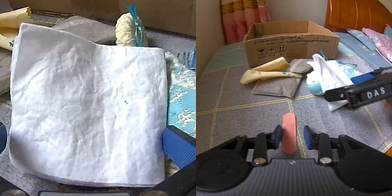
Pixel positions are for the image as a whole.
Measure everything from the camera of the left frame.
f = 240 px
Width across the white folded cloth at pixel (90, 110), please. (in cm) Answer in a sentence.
To fit around the white folded cloth at pixel (90, 110), the fingers should spread 10.1 cm.

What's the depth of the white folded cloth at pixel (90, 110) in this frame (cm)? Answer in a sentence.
In this image, the depth of the white folded cloth at pixel (90, 110) is roughly 14.9 cm.

